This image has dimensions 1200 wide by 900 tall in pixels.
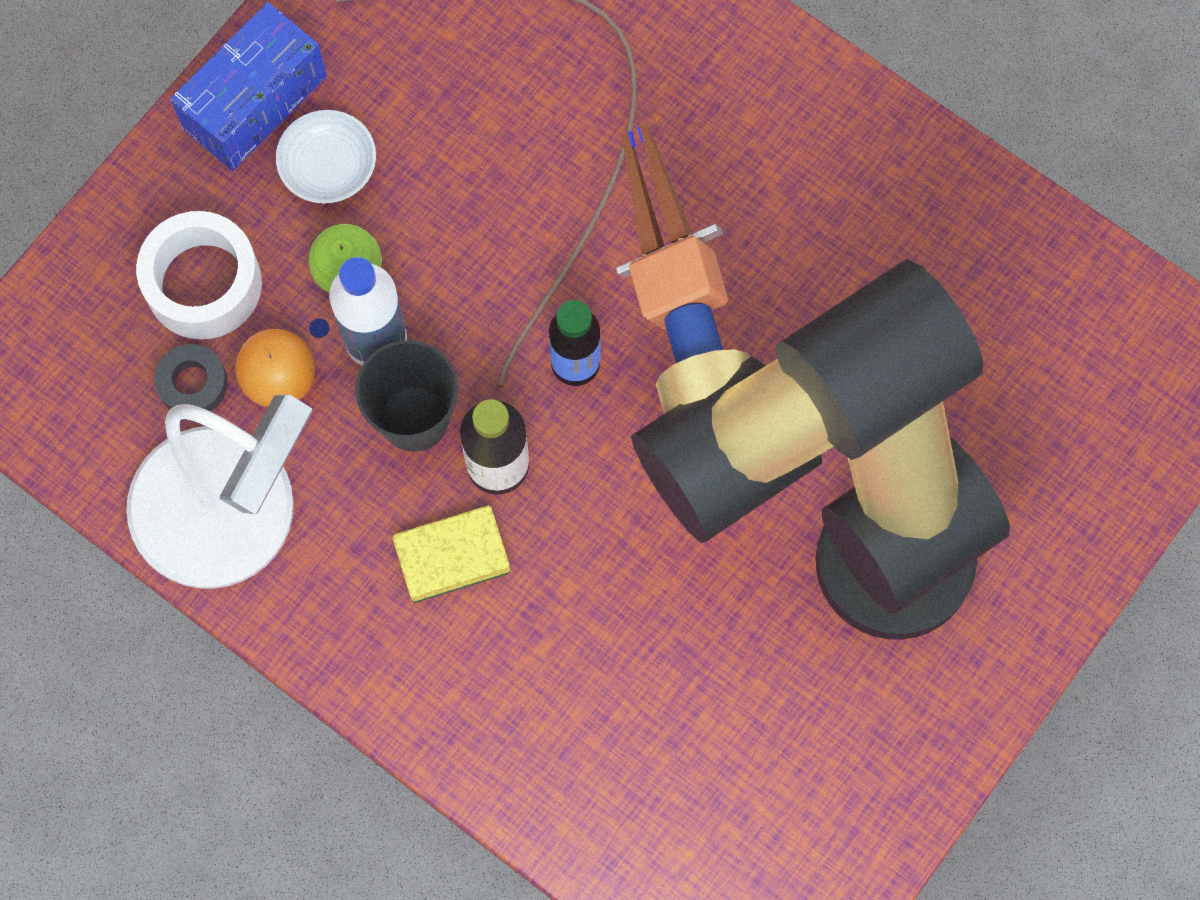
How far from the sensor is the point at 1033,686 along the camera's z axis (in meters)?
2.111

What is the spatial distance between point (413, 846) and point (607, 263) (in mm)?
829

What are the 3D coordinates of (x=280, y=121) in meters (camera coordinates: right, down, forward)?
(-0.297, -0.306, 2.248)

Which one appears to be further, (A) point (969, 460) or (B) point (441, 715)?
(B) point (441, 715)

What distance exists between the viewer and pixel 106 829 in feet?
8.953

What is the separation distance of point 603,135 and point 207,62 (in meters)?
0.368

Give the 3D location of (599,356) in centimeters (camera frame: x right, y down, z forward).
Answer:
(0.0, -8.3, 215.4)

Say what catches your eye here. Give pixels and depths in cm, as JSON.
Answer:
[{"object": "bowl", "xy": [325, 156], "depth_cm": 223.9}, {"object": "coin", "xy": [319, 328], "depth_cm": 219.7}]

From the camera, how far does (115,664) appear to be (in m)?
2.779

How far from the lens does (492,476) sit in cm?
209.7

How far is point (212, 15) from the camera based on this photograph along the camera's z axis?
2996 mm

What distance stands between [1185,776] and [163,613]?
1185 mm

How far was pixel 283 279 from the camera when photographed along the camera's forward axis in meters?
2.211

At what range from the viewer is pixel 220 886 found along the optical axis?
2712 mm

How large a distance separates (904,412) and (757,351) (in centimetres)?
43.0

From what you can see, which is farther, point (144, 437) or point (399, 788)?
point (399, 788)

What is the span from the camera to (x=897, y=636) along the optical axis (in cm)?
210.5
